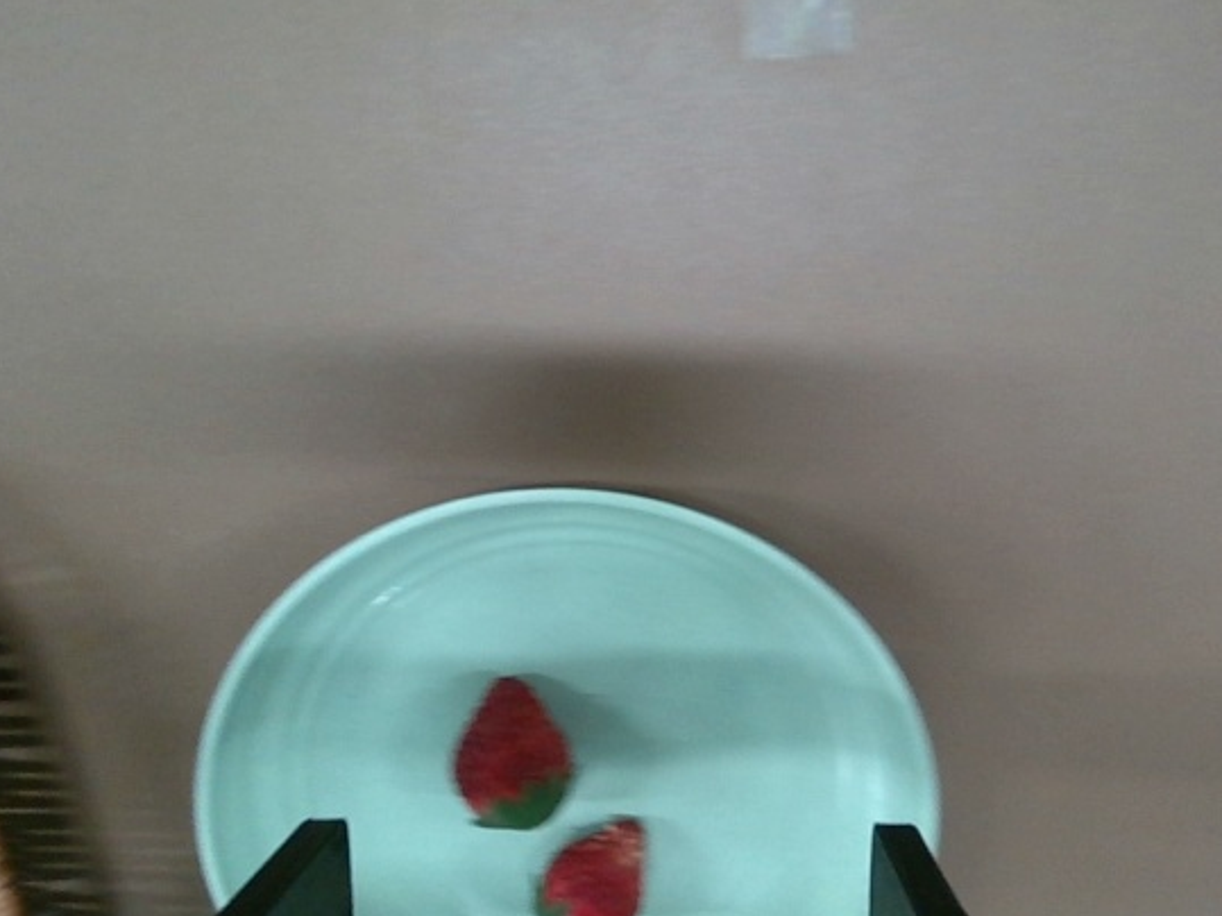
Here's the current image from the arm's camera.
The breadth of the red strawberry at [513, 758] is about 30 millimeters.
